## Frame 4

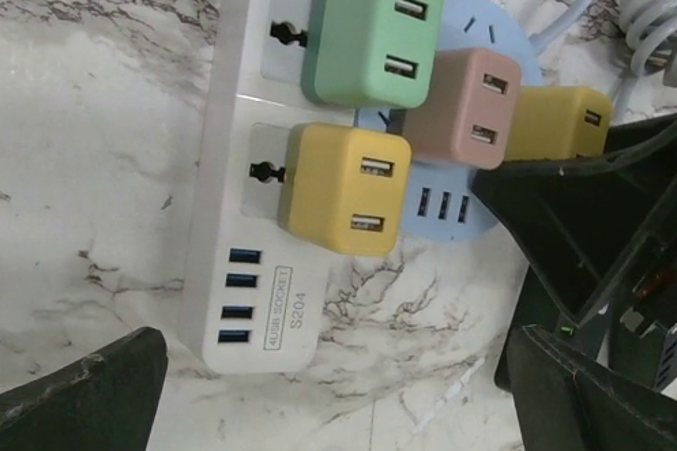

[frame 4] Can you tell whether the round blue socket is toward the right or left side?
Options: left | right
right
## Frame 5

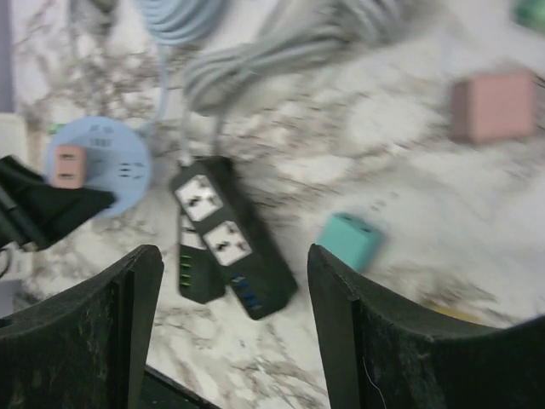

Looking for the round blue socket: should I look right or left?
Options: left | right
left
